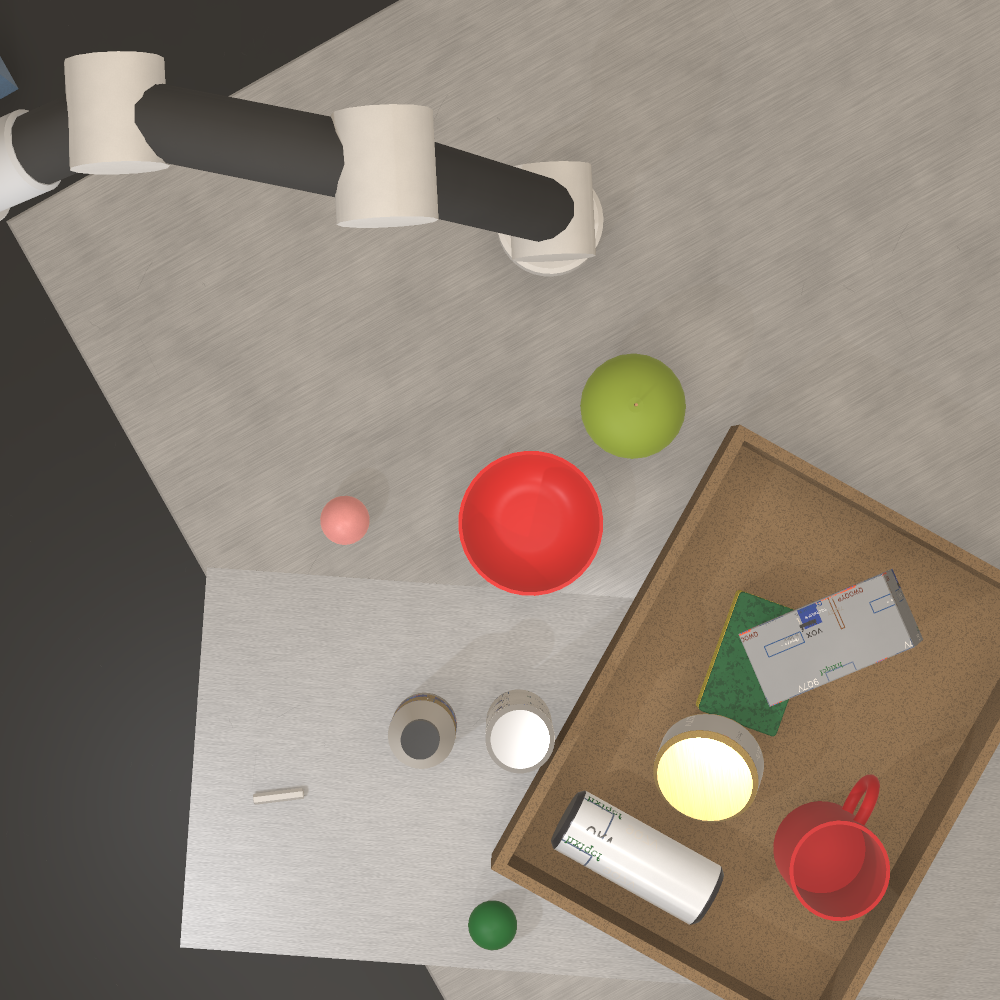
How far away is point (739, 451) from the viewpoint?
6.526ft

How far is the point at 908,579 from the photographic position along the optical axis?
1.99 metres

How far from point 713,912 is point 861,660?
27.1 centimetres

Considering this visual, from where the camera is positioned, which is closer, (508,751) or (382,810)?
(508,751)

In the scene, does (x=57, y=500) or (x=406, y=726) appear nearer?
(x=406, y=726)

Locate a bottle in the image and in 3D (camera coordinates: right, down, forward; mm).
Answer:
(422, 730), at (-60, 177, 1880)

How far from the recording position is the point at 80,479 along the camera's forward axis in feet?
8.92

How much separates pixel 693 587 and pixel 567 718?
0.486 feet

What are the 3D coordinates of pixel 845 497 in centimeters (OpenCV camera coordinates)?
(27.2, -0.2, 192.3)

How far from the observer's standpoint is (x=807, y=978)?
6.542 feet

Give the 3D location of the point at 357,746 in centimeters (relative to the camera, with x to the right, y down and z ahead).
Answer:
(-11.6, 20.1, 199.5)

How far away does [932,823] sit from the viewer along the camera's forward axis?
1946mm

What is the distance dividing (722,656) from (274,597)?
36.7 centimetres

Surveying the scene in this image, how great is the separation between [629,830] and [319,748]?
0.26m

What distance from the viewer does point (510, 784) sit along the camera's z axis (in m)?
2.00

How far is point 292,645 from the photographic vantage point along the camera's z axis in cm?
199.4

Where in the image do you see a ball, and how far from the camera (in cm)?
(344, 520), 195.3 cm

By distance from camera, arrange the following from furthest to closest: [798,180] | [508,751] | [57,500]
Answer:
1. [57,500]
2. [798,180]
3. [508,751]

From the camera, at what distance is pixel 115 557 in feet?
8.92
